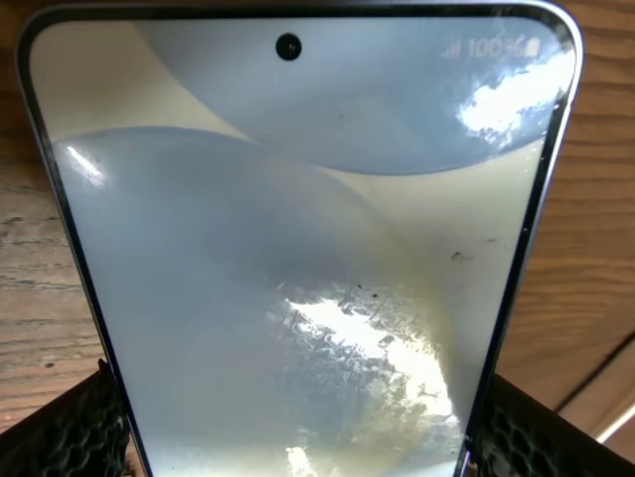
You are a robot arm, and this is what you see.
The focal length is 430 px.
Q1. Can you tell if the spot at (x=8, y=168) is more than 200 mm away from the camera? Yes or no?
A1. no

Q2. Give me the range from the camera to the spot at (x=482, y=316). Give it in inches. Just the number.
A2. 3.0

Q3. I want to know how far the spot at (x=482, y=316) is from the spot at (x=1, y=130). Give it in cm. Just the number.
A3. 10.0

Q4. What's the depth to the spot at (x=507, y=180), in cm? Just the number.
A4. 6.5

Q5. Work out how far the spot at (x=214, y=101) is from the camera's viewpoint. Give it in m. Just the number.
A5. 0.060

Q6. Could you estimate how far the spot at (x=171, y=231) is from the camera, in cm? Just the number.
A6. 6.8

